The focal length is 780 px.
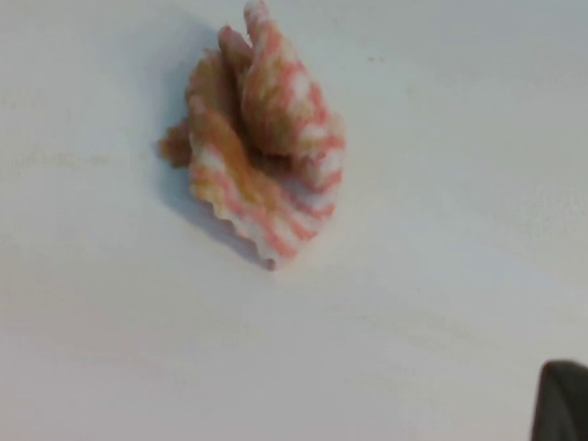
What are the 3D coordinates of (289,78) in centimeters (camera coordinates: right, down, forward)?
(-0.2, -5.8, 32.1)

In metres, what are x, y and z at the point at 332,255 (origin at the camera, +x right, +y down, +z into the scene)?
(0.016, 0.014, 0.323)

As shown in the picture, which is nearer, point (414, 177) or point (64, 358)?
point (64, 358)

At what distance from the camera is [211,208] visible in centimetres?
32.0

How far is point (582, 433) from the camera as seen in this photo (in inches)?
3.68

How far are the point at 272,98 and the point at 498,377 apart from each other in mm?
141

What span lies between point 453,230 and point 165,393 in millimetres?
157

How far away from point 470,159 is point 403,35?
110 millimetres

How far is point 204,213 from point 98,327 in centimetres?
7.0

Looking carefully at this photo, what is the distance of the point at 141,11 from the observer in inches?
16.18

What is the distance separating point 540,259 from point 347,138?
10.5 centimetres

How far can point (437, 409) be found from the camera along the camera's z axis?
28.5 centimetres

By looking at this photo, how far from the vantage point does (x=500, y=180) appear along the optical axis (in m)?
0.391

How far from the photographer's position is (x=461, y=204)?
0.368 meters

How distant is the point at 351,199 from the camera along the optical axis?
350 mm

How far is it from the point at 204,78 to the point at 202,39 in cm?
6.8

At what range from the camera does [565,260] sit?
1.184ft

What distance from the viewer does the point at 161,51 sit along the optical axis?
391 mm

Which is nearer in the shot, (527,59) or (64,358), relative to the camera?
(64,358)

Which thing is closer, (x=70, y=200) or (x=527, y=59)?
(x=70, y=200)

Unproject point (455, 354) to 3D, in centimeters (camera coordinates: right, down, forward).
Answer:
(6.2, 5.1, 30.4)
